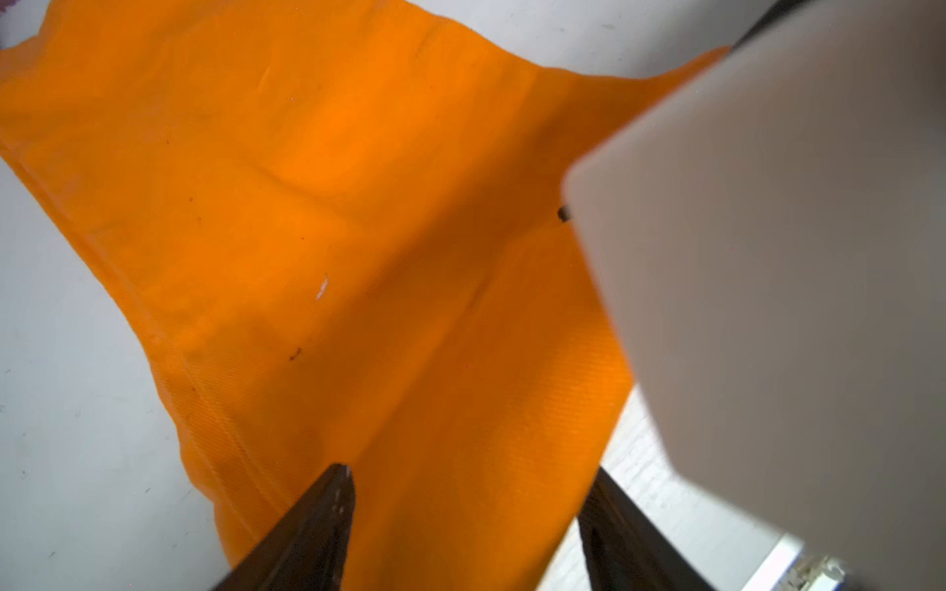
Question: How far does the orange cloth at x=293, y=169 sit from the gripper fingertips? Tell me briefly.
Answer: approx 198mm

